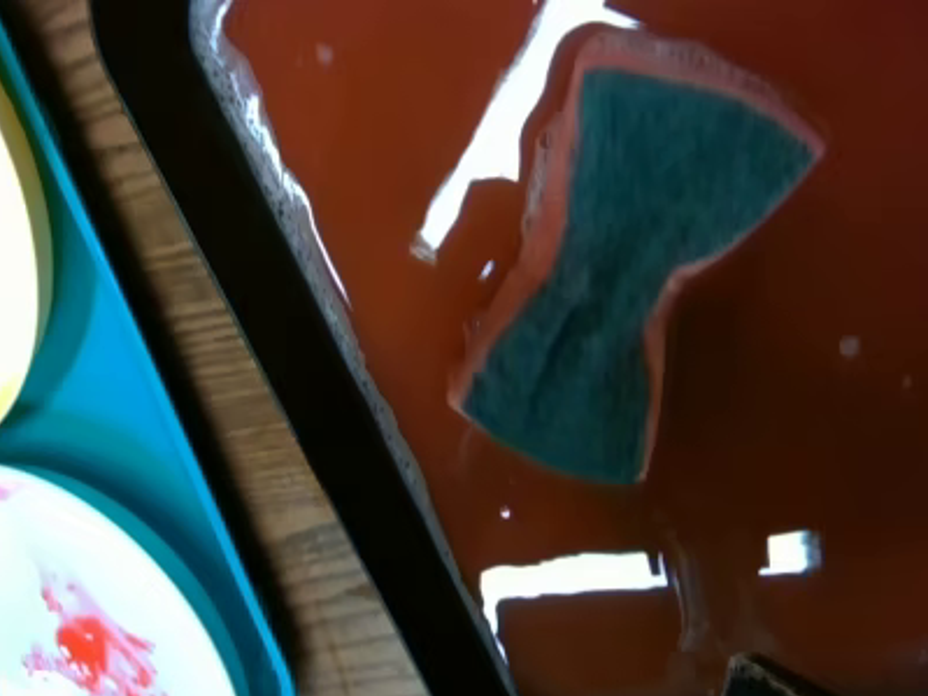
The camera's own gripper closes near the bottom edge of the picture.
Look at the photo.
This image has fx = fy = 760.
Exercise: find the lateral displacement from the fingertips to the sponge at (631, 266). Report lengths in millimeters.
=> Should be 59 mm right.
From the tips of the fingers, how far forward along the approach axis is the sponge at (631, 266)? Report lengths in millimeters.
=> Something like 89 mm.
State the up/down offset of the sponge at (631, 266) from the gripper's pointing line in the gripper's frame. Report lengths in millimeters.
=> Go 33 mm up.
